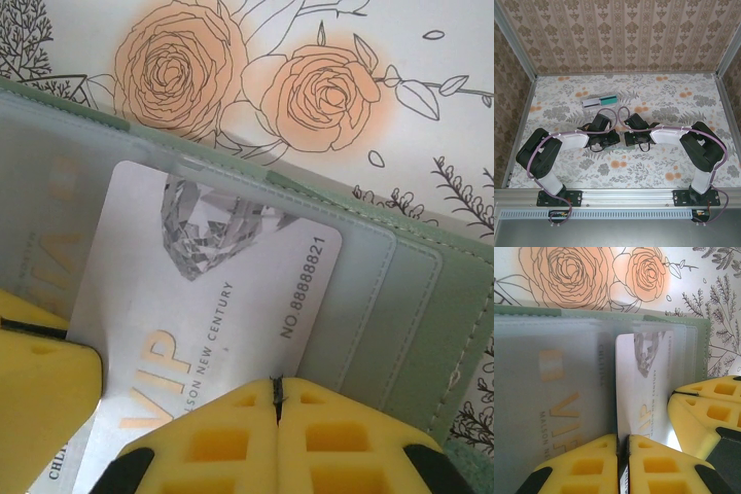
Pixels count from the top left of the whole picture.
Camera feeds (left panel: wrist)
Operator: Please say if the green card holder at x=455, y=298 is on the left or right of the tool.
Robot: Right
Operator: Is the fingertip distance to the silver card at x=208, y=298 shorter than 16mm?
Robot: No
